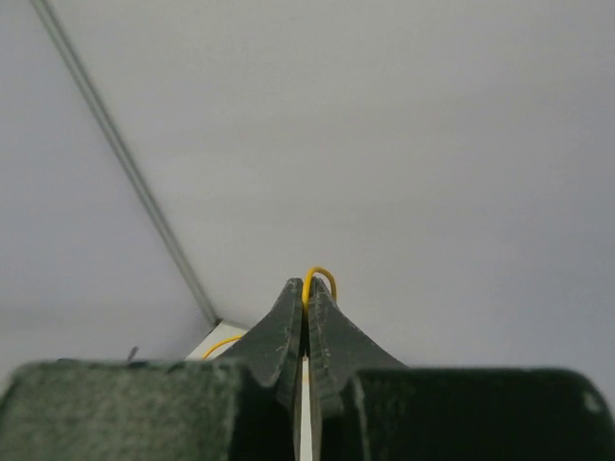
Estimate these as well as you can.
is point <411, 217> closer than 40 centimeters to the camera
no
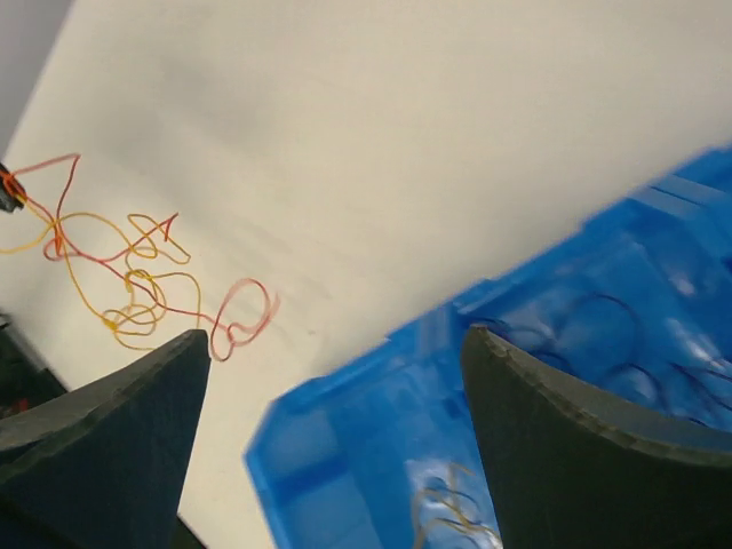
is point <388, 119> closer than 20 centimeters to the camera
no
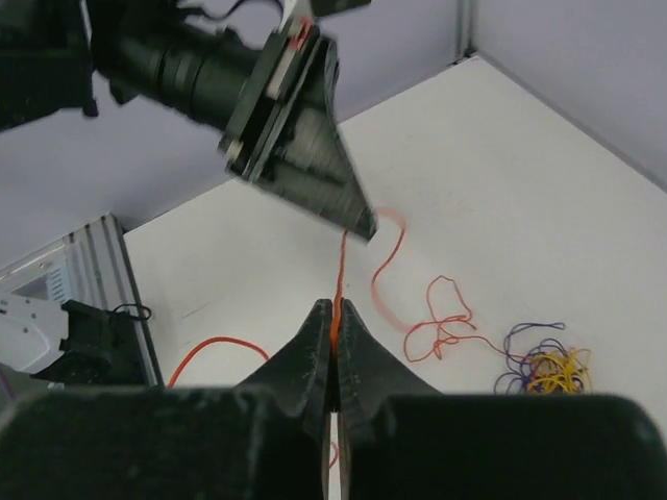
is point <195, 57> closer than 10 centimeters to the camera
no
